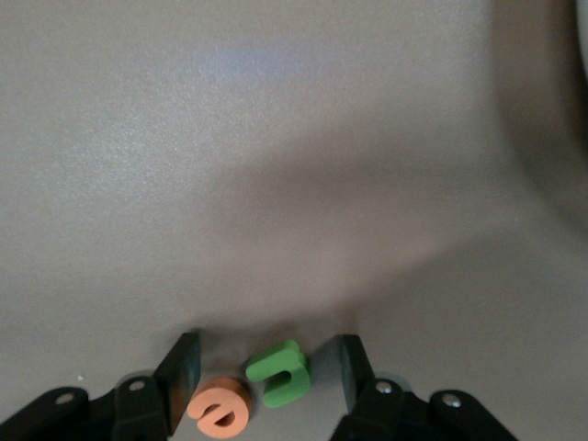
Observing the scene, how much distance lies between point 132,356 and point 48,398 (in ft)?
0.179

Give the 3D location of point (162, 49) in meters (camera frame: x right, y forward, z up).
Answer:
(-0.051, 0.134, 0.066)

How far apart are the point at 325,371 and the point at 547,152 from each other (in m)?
0.127

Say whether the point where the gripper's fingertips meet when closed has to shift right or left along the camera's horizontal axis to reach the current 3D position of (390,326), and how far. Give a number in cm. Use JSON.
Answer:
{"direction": "right", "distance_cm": 5.1}

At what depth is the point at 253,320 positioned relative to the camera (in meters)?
0.153

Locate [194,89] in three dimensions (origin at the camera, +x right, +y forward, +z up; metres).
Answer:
(-0.039, 0.136, 0.051)

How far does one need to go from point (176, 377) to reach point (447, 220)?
0.390 ft

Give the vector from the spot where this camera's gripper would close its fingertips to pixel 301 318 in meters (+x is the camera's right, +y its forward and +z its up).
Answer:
(0.013, -0.011, 0.018)

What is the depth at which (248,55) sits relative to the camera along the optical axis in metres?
0.133

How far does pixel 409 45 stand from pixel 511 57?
3.7cm

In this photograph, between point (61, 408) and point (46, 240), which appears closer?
point (61, 408)

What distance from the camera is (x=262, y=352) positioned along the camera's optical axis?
155mm

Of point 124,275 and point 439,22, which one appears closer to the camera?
point 439,22

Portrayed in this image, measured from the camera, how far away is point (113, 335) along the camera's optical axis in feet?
0.513

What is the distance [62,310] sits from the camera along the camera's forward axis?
155 mm

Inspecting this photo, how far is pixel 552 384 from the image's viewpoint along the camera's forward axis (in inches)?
6.12

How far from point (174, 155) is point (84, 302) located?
0.251 ft

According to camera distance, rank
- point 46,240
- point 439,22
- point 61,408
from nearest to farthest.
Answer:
point 61,408 < point 439,22 < point 46,240

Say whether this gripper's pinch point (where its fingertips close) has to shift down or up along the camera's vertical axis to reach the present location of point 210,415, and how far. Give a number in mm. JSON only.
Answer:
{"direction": "down", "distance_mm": 24}

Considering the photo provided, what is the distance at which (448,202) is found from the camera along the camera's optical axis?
141 mm

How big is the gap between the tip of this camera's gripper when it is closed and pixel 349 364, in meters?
0.046

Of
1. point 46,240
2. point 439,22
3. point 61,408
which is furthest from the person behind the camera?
point 46,240

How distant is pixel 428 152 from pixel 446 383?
0.102 m

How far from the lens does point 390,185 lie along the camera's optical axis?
141mm

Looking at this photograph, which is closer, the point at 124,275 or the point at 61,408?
the point at 61,408

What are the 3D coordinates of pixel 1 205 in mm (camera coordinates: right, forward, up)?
(-123, 147, 7)

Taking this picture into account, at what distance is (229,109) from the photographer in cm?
13.7
